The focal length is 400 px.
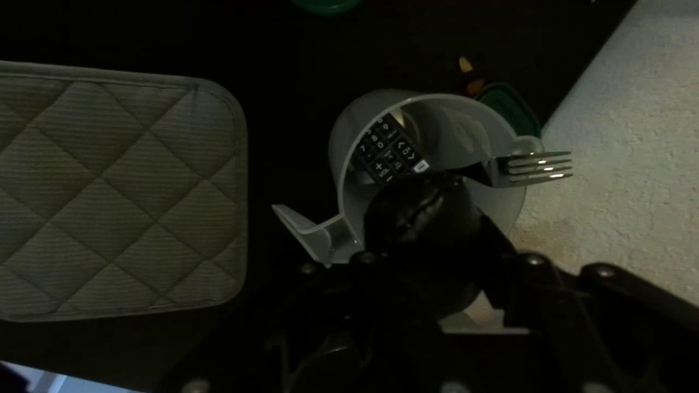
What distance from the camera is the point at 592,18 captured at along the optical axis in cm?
36.8

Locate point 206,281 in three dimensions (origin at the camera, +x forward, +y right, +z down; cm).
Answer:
(36.7, -13.3, 7.7)

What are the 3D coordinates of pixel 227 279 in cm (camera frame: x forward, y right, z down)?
(37.3, -11.6, 7.5)

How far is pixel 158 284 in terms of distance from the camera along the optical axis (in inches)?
13.94

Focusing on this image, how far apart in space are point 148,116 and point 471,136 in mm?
236

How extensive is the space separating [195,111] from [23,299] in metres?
0.21

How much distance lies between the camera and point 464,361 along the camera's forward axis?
2.98 inches

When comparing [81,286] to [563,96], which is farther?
[563,96]

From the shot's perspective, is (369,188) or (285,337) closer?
(285,337)

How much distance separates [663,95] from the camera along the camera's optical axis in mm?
337

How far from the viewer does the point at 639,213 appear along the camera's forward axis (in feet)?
1.10

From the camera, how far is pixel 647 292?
10.9 centimetres

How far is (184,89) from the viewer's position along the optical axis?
0.30m

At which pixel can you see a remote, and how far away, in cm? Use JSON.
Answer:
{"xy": [391, 149], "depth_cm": 32.7}

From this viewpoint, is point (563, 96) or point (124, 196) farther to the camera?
point (563, 96)

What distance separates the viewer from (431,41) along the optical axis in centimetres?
34.1

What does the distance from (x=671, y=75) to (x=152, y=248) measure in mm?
460

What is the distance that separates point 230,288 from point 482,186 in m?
0.25

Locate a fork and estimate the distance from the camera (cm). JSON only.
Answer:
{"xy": [538, 168], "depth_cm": 25.4}
